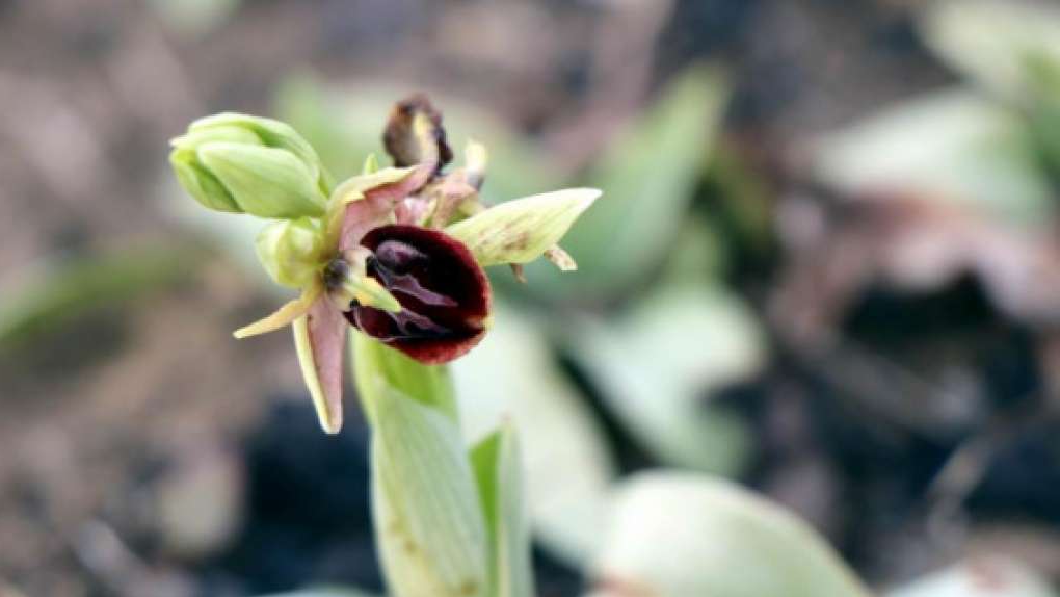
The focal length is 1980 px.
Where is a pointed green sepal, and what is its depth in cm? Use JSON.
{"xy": [523, 227], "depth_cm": 15.8}
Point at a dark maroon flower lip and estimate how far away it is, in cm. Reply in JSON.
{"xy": [424, 293], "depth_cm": 15.7}
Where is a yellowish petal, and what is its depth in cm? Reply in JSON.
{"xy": [280, 315], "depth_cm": 15.7}
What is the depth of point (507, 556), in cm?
19.2
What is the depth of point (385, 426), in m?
0.177
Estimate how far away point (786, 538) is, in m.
0.219
